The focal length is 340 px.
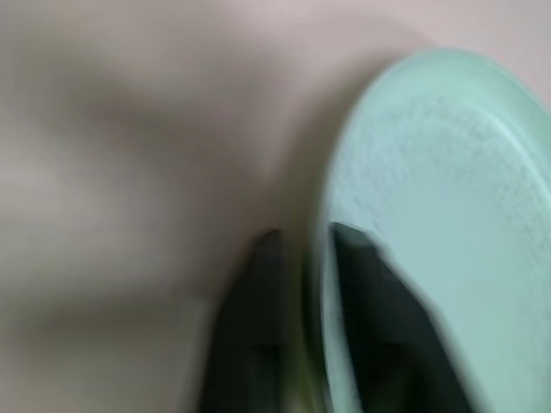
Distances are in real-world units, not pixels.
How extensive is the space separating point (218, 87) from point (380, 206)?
7.2cm

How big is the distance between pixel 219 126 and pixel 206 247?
0.037 metres

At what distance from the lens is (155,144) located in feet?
0.308

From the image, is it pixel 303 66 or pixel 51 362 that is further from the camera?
pixel 303 66

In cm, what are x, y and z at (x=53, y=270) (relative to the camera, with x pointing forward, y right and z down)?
(8.1, -5.2, 1.5)

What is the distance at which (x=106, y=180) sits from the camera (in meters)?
0.087

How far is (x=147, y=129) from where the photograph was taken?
0.094 metres

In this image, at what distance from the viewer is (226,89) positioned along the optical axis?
0.351 feet

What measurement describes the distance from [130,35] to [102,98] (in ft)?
0.069

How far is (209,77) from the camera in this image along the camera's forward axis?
105 millimetres

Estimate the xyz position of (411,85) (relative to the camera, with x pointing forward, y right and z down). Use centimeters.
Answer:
(13.8, 5.7, -4.9)

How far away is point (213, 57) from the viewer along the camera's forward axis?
0.106 m

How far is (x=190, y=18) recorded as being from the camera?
0.344 feet

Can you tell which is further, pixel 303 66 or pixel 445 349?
pixel 303 66

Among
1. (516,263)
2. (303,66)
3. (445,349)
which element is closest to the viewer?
(445,349)

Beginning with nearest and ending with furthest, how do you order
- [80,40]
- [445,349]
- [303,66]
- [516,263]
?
[445,349], [80,40], [303,66], [516,263]

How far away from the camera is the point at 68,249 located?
0.263 feet

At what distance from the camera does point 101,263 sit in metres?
0.083

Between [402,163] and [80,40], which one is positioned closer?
[80,40]

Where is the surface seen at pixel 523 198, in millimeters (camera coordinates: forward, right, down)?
(177, 132, -4)

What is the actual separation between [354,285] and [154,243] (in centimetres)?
5.1

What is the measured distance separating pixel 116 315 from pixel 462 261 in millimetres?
140
